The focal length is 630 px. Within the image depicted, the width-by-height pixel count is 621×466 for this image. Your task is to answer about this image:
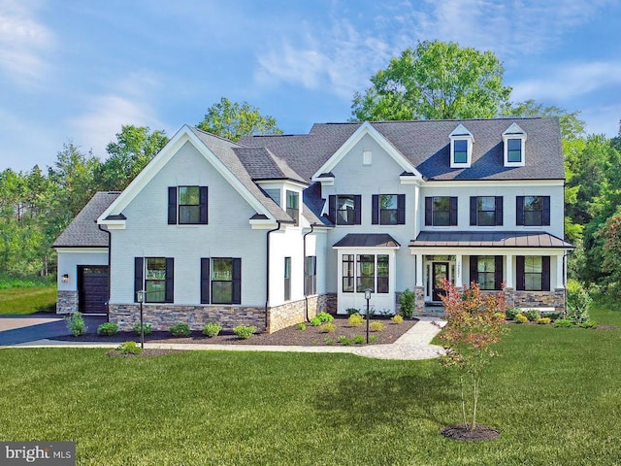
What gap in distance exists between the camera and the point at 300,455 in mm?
9508

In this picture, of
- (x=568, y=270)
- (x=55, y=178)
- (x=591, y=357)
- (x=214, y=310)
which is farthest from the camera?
(x=55, y=178)

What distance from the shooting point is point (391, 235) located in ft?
93.7

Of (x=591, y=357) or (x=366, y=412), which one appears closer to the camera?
(x=366, y=412)

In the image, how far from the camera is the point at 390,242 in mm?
27516

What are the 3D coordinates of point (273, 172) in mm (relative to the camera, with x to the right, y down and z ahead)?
(-1389, -2254, 23484)

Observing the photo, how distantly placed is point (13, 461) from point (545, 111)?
5187 centimetres

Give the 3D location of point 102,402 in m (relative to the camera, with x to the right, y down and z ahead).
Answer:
(-4.18, 3.40, 12.69)

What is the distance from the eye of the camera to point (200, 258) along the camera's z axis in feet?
72.8

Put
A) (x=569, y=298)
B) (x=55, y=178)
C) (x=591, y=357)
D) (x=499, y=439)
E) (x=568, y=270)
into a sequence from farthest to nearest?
(x=55, y=178) → (x=568, y=270) → (x=569, y=298) → (x=591, y=357) → (x=499, y=439)

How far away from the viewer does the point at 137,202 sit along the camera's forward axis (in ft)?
74.7

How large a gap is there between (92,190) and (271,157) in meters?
29.3

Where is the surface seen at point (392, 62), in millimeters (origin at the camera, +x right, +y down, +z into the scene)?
(6128, -12728, 47219)

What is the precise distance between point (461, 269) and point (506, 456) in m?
19.3

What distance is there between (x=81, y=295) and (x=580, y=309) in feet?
69.7

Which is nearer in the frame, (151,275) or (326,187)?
(151,275)

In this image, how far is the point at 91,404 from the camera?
12531 millimetres

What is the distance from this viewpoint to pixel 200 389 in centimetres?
1359

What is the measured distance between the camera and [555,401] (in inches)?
487

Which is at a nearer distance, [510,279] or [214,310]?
[214,310]

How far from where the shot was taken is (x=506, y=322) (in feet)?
84.0

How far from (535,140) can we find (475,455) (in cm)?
2411

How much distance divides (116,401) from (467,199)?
20.4 m
